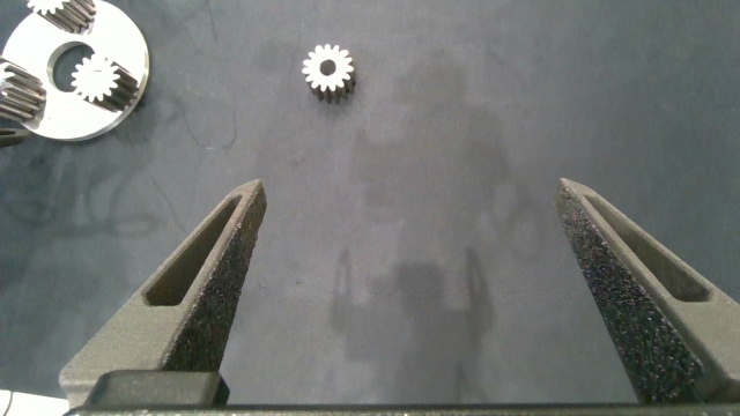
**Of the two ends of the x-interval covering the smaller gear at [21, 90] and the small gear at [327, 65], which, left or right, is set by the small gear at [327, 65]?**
right

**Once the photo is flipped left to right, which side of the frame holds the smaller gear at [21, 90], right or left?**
right

